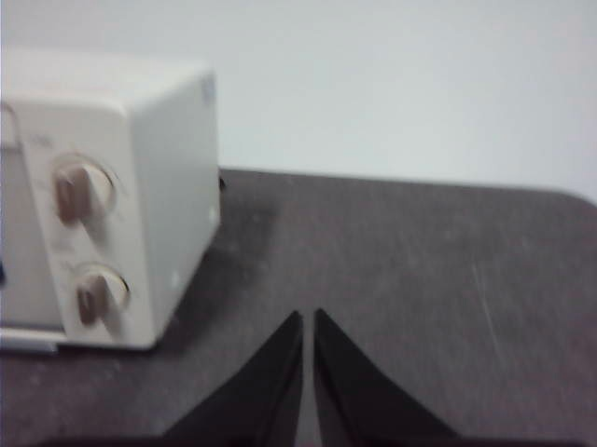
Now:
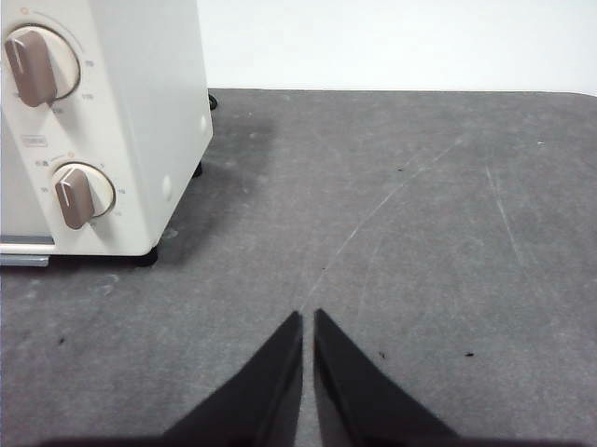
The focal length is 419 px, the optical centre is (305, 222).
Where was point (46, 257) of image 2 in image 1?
[54, 344]
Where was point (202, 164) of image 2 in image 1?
[207, 250]
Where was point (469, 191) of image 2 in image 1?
[456, 288]
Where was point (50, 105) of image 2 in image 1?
[82, 221]
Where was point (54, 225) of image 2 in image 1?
[68, 319]
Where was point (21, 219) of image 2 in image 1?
[39, 309]
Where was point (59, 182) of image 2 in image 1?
[81, 288]
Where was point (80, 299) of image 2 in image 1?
[84, 387]
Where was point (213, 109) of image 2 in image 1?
[220, 190]
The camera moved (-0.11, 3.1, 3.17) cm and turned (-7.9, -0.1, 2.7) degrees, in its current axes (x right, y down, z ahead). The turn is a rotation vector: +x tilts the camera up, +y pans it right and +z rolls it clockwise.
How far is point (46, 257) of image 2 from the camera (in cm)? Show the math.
Same point in image 1: (54, 344)
Lens distortion: small
With the camera's turn undone = (54, 344) rotated by (7.9, 0.1, -2.7) degrees = (67, 294)
Shift in y = 294 - 257 = 37 px
Pixels from centre = 294 - 222 = 72 px
Depth = (focal length * move down - pixels from centre * move ahead) / shift = (419 * 3.1 - 72 * 3.17) / 37 = (1298.9 - 228.24) / 37 = 1070.66 / 37 = 28.9 cm
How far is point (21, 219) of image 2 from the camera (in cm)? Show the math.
Same point in image 1: (39, 309)
Lens distortion: small
With the camera's turn undone = (39, 309) rotated by (7.9, 0.1, -2.7) degrees = (48, 262)
Shift in y = 262 - 219 = 43 px
Pixels from centre = 262 - 222 = 40 px
Depth = (focal length * move down - pixels from centre * move ahead) / shift = (419 * 3.1 - 40 * 3.17) / 43 = (1298.9 - 126.8) / 43 = 1172.1 / 43 = 27.3 cm
